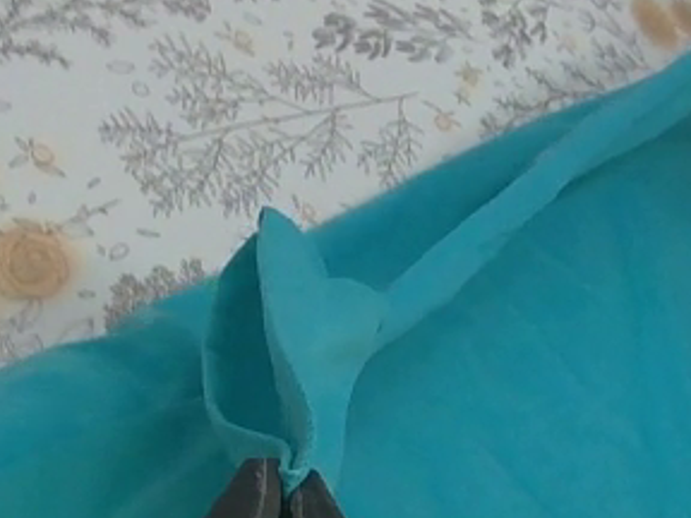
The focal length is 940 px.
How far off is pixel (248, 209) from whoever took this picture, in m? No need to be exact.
around 0.38m

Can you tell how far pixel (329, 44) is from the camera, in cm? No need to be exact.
around 45cm

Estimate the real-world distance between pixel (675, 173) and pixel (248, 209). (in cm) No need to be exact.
around 28cm

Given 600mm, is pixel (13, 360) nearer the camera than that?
yes

